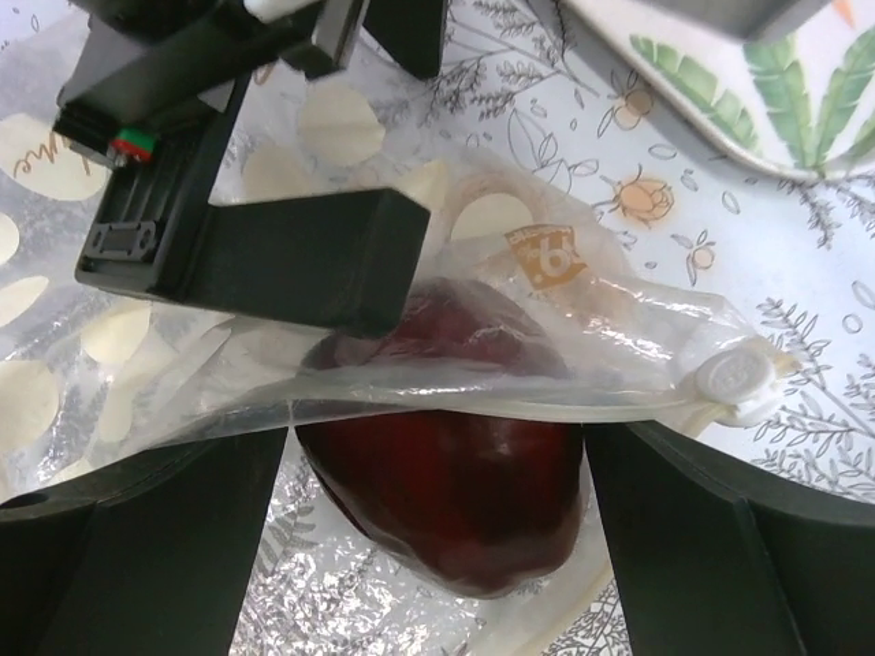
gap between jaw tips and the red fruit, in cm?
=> 3.2 cm
